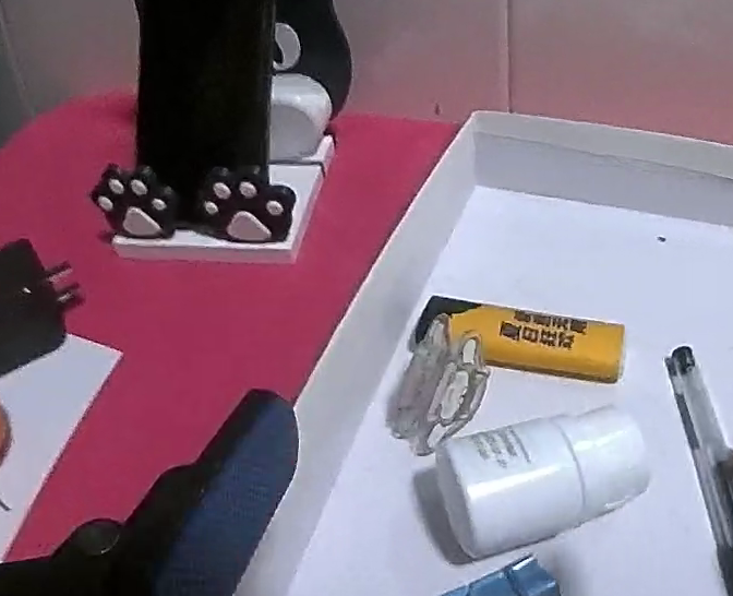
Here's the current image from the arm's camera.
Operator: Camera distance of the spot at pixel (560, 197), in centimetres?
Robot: I'd estimate 31.1 cm.
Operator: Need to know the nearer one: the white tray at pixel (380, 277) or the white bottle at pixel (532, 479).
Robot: The white bottle, by the look of it.
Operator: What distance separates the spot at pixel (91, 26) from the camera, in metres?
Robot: I'd say 0.411 m.
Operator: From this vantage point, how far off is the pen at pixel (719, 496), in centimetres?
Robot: Its depth is about 19.4 cm.
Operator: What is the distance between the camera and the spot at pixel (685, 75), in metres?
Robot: Approximately 0.302 m.
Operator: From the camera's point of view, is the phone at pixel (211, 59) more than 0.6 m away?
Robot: Nope
